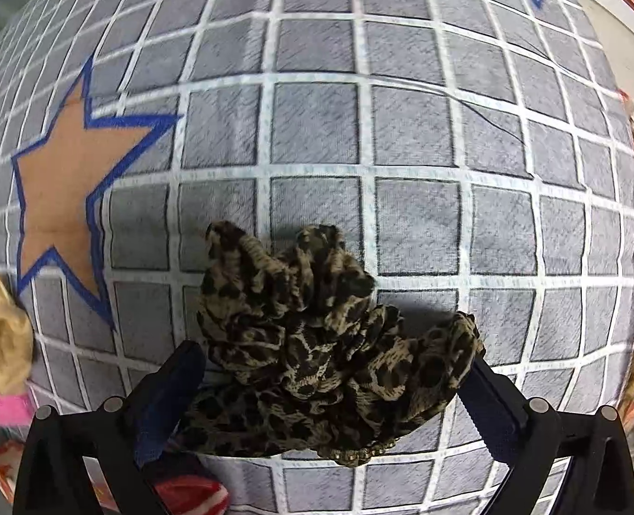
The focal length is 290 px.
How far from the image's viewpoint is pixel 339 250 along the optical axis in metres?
0.09

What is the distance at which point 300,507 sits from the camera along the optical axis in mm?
99

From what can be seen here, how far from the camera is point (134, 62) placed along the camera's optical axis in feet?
0.31

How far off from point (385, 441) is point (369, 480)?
36mm

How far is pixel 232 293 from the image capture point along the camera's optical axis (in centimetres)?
8.9

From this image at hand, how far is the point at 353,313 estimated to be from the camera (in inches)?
3.40

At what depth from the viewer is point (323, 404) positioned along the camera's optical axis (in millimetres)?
91

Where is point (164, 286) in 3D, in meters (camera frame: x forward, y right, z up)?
(0.097, -0.057, -0.011)

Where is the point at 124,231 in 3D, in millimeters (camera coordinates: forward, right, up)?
(96, -77, 10)

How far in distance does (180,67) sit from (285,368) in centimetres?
12.4

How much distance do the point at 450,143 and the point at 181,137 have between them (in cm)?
9.9

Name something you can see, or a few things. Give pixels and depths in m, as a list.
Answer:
- leopard scrunchie (322, 342): 0.086 m

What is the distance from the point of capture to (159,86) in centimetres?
9.4

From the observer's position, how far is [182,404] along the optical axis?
81 mm

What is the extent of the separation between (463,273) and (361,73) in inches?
3.21
